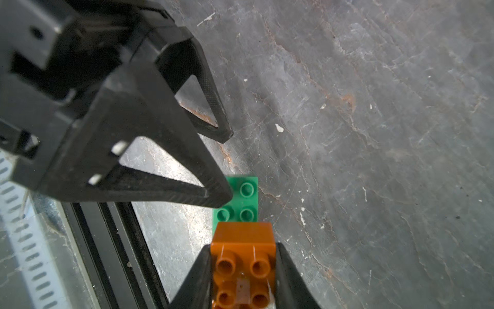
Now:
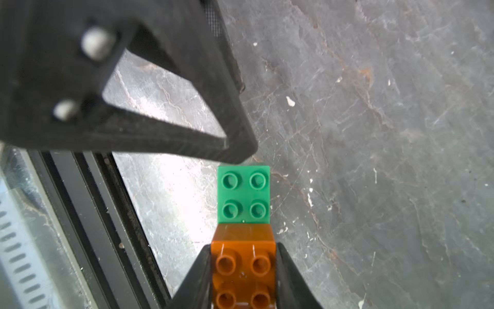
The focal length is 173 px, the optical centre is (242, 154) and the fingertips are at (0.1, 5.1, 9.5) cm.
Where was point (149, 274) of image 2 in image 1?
[154, 292]
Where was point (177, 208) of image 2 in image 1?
[179, 228]
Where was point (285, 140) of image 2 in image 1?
[276, 163]
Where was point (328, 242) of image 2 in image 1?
[323, 260]
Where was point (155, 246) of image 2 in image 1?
[159, 265]
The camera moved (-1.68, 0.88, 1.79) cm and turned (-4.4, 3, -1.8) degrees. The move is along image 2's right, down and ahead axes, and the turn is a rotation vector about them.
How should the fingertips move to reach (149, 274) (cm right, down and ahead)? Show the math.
In image 1: (154, 292)
Lens distortion: small
Corrected for the turn = (154, 292) rotated by (4.4, -3, 1.8) degrees = (144, 272)
Parallax in x = 144 - 149 = -5 px, too small to triangulate
Estimated depth: about 18.3 cm
Right of the camera: about -9.8 cm
Down from the camera: about 11.9 cm
Offset = (right, down, depth) - fingertips = (-9.8, 11.9, 18.3) - (0.1, 5.1, 9.5) = (-9.9, 6.8, 8.8) cm
If I closed now, would that point be between the fingertips? no
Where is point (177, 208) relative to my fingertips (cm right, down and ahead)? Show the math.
In image 1: (179, 228)
Lens distortion: small
Corrected for the turn = (179, 228) rotated by (4.4, -3, 1.8) degrees = (168, 212)
Parallax in x = 168 - 177 = -9 px, too small to triangulate
Estimated depth: about 18.0 cm
Right of the camera: about -6.7 cm
Down from the camera: about 5.3 cm
Offset = (right, down, depth) - fingertips = (-6.7, 5.3, 18.0) - (0.1, 5.1, 9.5) = (-6.8, 0.2, 8.5) cm
If I closed now, would that point be between the fingertips? no
